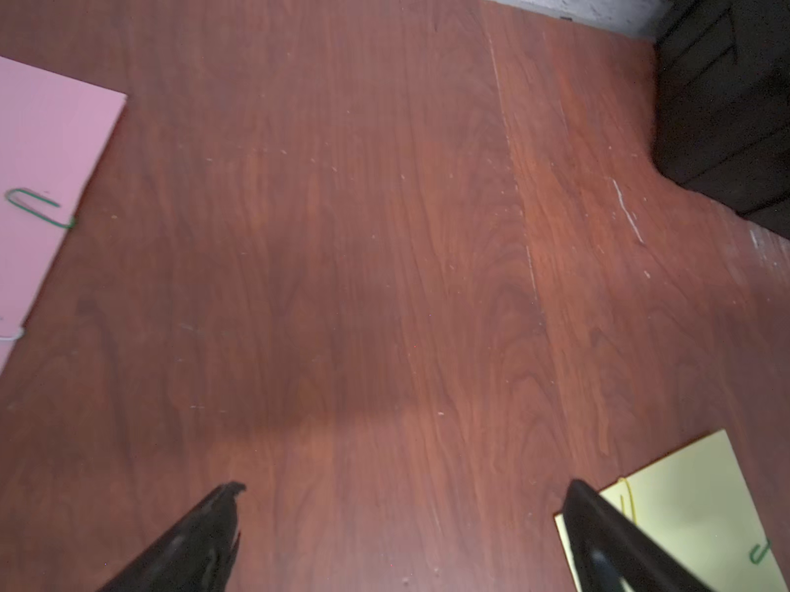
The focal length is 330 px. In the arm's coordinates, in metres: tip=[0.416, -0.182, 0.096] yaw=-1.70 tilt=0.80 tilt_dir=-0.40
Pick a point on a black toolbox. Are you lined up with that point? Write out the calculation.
Black toolbox: at (757, 102)
Spot straight below the gripper: (360, 457)
Offset right in the picture ≈ 0.240 m
Offset up in the picture ≈ 0.201 m
Picture right, in the arm's axes = (cos(yaw), sin(yaw)) = (cos(-1.70), sin(-1.70)) = (-0.129, -0.992)
Picture up, in the arm's axes = (-sin(yaw), cos(yaw)) = (0.992, -0.129)
Move = offset right × picture right + offset up × picture up = 0.240 × (-0.129, -0.992) + 0.201 × (0.992, -0.129) = (0.168, -0.264) m
Target = tip + move = (0.416, -0.182) + (0.168, -0.264) = (0.584, -0.446) m
Distance to move = √(0.168² + (-0.264)²) = 0.313 m
Lined up (within 0.02 m)? 0.313 ≥ 0.02, so no
